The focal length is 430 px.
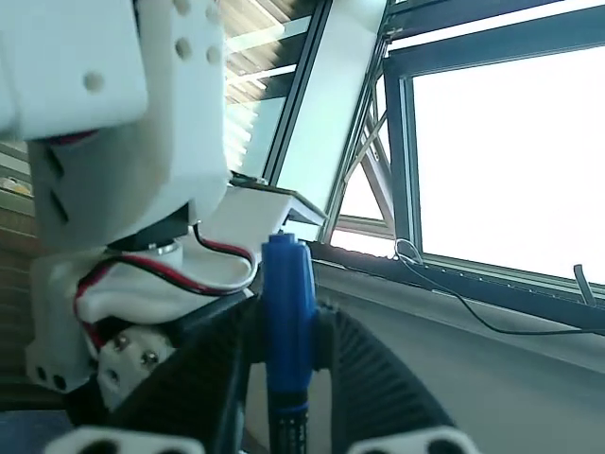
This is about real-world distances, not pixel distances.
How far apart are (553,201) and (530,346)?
44.0 centimetres

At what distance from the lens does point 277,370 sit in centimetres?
12.1

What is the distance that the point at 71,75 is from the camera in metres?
0.09

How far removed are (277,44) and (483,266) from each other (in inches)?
22.06

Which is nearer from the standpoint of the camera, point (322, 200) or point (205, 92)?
point (205, 92)

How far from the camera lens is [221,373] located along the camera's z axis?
3.70 inches

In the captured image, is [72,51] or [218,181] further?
[218,181]

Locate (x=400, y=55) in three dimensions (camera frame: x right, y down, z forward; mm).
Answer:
(171, -341, 846)

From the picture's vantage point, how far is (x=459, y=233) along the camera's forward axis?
0.86 metres

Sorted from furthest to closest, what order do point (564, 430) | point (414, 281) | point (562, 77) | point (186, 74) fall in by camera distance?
point (562, 77), point (414, 281), point (564, 430), point (186, 74)

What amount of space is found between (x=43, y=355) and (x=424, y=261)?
2.707ft

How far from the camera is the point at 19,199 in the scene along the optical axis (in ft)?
1.63

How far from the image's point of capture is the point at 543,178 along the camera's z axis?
28.45 inches

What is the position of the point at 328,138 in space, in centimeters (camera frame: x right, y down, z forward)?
(2.8, -17.1, 81.9)

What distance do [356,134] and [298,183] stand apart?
0.18 metres

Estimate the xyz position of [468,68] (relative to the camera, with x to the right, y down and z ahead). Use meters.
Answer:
(0.277, -0.285, 0.769)

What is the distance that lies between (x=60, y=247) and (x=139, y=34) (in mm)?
72

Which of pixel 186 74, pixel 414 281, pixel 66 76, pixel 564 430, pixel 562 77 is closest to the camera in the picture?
pixel 66 76

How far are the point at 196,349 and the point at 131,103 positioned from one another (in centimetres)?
5.8

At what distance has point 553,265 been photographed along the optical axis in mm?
741

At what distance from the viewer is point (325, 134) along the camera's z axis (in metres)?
0.81

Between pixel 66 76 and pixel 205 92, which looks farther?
pixel 205 92

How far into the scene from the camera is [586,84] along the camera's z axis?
0.64 metres
